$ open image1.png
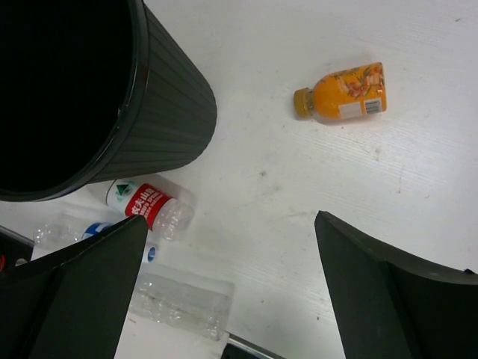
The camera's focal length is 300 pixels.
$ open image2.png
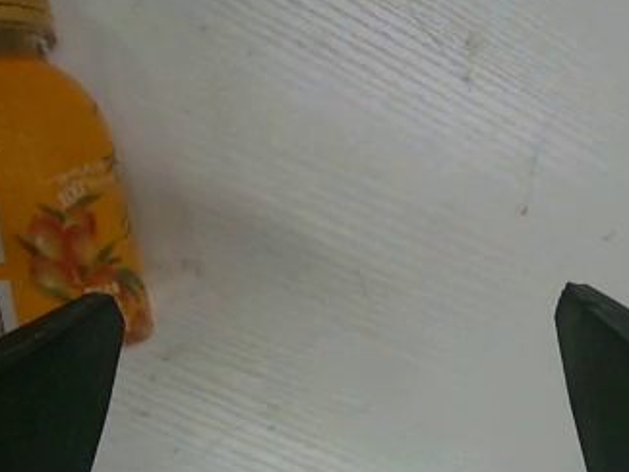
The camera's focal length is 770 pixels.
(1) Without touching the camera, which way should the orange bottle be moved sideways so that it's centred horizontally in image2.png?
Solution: Right.
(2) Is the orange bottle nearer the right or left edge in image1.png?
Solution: Right.
